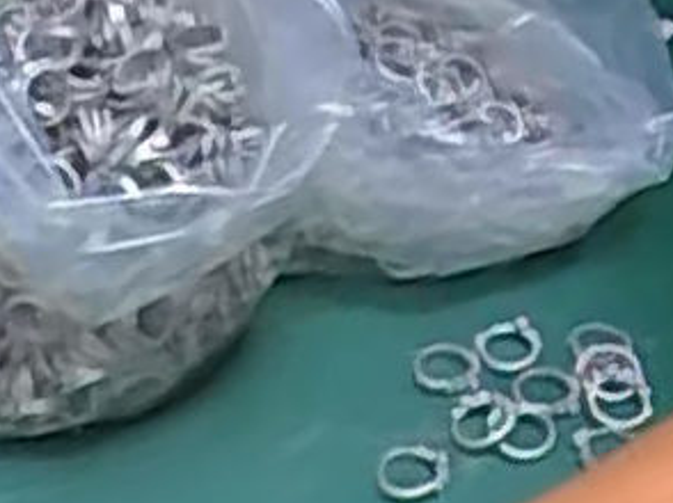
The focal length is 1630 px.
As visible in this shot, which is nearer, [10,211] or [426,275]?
[10,211]

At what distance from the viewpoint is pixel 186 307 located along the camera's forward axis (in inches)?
18.60

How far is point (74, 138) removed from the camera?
0.472 metres

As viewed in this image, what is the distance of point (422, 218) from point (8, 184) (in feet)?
0.506

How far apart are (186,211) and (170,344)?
2.05 inches

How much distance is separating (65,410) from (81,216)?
0.251ft

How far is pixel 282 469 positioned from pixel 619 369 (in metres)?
0.111

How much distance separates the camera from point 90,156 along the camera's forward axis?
0.474 m

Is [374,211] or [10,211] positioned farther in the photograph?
[374,211]

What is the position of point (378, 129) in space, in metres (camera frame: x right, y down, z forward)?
(0.014, -0.041, 0.547)

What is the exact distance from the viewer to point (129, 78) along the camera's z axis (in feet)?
1.558

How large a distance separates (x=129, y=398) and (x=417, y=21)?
18.8 centimetres

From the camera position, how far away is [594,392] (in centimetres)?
50.3

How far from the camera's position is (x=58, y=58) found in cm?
47.1

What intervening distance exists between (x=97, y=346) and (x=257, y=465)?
0.061 m

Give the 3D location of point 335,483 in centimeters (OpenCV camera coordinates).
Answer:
(0.0, 6.8, 47.7)

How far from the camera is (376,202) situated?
0.539 metres

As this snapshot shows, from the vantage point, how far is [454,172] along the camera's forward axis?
1.787 feet

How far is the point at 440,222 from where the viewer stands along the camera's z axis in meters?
0.544

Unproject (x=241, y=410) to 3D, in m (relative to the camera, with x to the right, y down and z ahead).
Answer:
(-0.029, 0.049, 0.499)
